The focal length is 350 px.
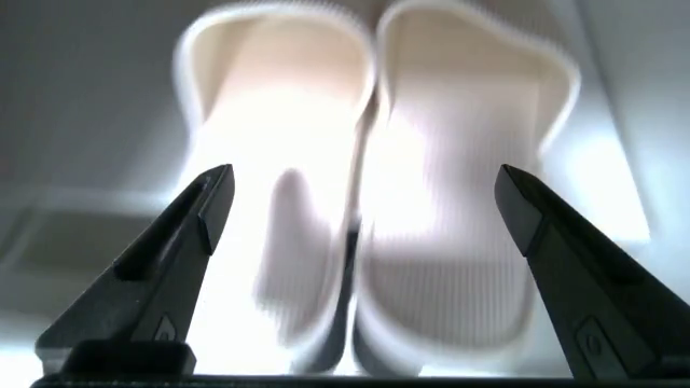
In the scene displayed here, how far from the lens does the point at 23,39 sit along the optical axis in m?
0.25

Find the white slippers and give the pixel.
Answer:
(367, 259)

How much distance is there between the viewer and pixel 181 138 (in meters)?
0.22
